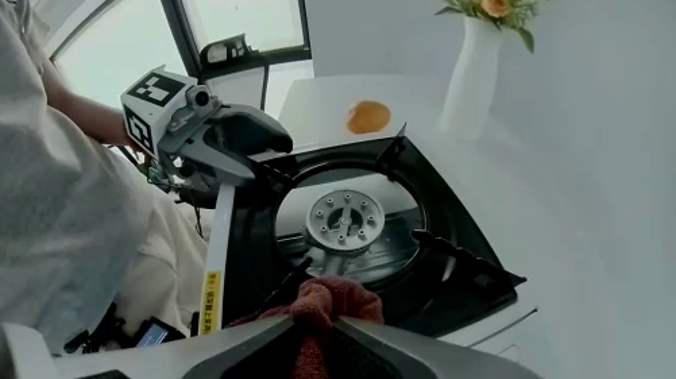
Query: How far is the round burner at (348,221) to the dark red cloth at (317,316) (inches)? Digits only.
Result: 4.0
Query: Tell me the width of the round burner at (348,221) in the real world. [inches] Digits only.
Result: 2.6
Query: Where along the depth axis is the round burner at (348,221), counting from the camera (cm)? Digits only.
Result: 18.3
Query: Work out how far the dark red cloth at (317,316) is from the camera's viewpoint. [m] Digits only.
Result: 0.096
